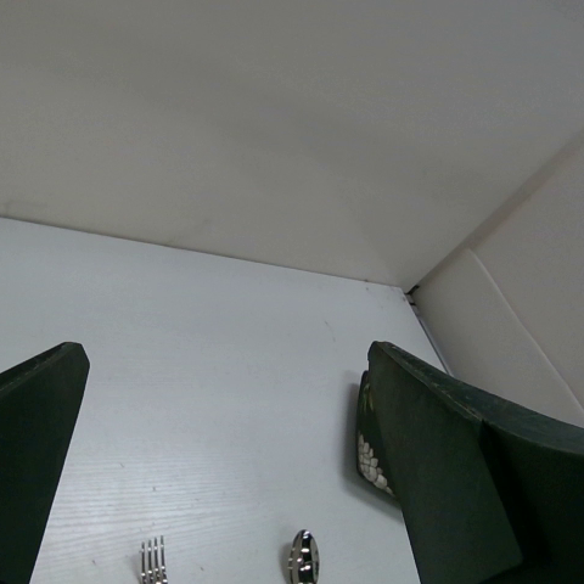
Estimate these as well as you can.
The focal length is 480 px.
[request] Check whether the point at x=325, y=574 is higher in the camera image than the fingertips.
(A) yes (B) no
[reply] B
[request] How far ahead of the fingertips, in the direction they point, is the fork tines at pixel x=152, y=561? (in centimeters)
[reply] 0.8cm.
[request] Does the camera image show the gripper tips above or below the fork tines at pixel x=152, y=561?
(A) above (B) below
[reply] A
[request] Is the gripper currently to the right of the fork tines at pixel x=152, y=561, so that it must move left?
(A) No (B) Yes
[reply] B
